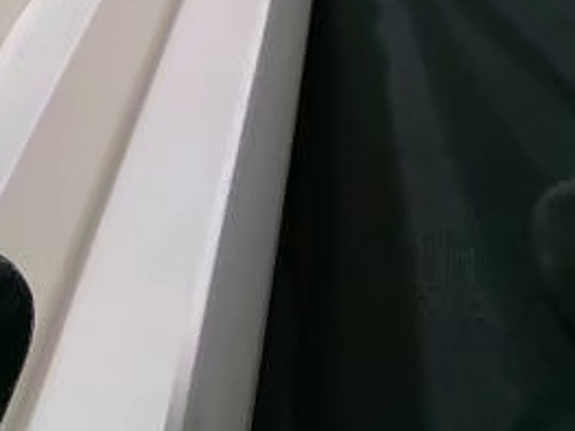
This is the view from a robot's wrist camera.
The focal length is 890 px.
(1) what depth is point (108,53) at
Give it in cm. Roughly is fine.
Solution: 23cm.
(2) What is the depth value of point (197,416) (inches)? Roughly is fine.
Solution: 5in.
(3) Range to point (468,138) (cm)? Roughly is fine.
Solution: 23cm.
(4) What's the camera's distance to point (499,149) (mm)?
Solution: 223mm.
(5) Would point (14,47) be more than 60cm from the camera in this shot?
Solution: No.
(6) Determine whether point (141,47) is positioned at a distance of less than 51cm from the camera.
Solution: Yes.
